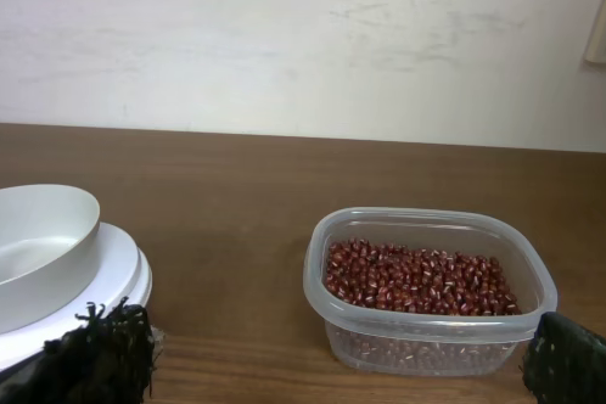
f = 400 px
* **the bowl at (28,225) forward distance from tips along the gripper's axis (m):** 0.191
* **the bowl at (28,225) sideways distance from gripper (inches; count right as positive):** -9.8
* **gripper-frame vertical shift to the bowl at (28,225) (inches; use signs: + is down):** 3.3
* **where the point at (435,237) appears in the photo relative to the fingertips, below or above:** above
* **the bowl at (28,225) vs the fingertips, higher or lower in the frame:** higher
